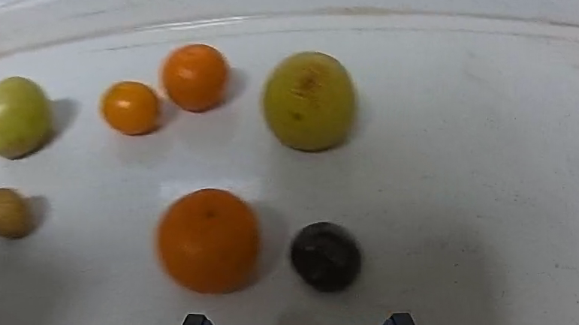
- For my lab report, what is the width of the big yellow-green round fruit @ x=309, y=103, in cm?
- 4.4 cm.
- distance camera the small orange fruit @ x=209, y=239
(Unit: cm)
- 16.5 cm.
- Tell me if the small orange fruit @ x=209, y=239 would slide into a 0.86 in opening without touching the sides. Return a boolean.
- False
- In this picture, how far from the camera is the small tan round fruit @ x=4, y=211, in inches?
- 7.6 in.
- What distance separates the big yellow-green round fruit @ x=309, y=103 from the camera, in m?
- 0.209 m.
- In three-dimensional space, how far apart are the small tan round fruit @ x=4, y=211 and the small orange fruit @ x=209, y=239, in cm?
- 11.5 cm.
